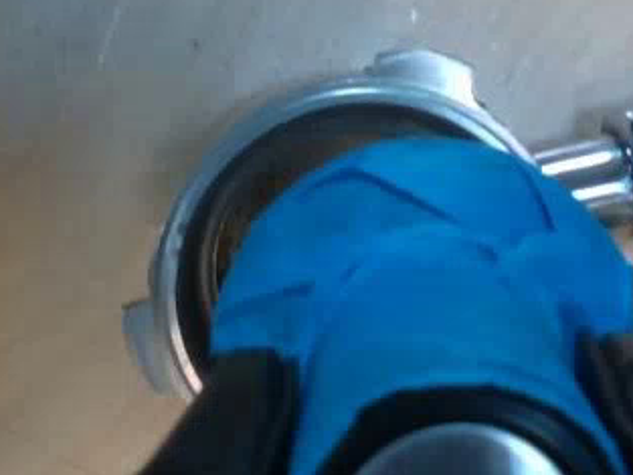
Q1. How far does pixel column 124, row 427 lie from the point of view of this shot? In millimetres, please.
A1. approx. 208 millimetres

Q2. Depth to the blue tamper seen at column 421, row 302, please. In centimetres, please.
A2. approx. 10.9 centimetres

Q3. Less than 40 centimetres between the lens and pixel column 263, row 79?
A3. yes

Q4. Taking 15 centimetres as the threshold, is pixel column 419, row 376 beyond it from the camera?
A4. no

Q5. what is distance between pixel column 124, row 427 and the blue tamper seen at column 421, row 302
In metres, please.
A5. approx. 0.109 metres

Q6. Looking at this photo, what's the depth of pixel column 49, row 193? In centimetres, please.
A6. approx. 20.5 centimetres

